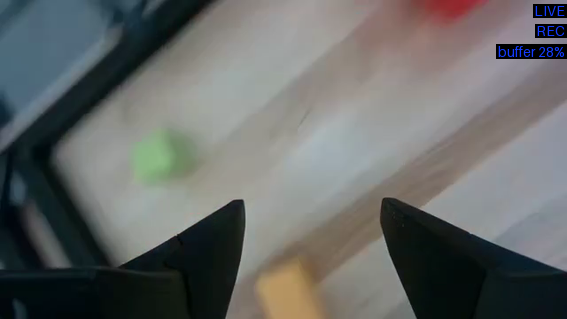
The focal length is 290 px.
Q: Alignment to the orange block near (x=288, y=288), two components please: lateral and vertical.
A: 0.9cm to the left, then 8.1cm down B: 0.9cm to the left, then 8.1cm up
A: A
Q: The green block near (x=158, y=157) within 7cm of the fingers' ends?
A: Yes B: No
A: B
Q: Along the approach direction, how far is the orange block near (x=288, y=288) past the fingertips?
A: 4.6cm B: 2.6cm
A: A
